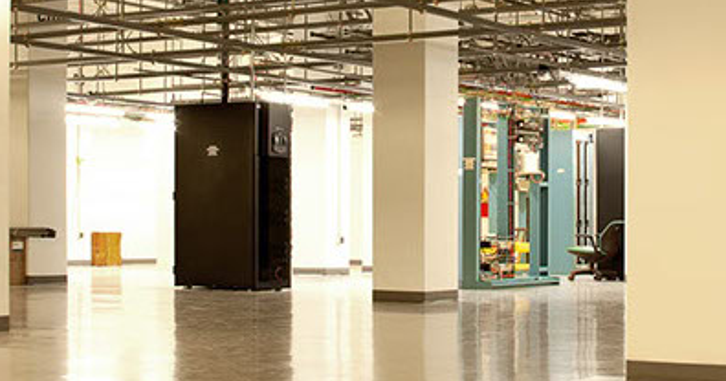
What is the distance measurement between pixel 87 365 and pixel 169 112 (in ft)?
87.6

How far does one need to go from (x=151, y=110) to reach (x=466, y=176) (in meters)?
15.7

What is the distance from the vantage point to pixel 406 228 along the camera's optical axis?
62.3 feet

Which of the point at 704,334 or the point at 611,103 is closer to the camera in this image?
the point at 704,334

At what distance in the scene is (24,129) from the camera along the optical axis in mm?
24391

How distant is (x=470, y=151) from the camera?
2304cm

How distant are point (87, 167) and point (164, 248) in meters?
3.01

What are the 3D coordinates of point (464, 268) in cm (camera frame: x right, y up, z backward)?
(163, -125, -2320)

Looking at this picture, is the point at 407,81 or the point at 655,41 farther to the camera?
the point at 407,81

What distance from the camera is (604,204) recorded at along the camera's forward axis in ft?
99.3

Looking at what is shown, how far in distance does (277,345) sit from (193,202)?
1057 cm

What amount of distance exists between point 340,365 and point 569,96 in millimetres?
21654

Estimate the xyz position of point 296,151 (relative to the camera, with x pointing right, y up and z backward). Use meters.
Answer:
(-1.62, 0.97, -35.79)

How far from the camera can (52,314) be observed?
56.4 ft

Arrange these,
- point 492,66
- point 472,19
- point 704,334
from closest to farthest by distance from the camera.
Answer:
point 704,334
point 472,19
point 492,66

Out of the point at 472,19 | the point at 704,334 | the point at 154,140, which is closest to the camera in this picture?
the point at 704,334

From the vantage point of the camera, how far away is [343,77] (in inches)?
1135

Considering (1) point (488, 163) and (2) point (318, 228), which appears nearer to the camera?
(1) point (488, 163)

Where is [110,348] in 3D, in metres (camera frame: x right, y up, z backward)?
(-2.10, -1.33, -12.45)

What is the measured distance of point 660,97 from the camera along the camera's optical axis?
9162 millimetres

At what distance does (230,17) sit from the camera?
19.3 meters

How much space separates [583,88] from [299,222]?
862 cm

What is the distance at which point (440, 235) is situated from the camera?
19.1m
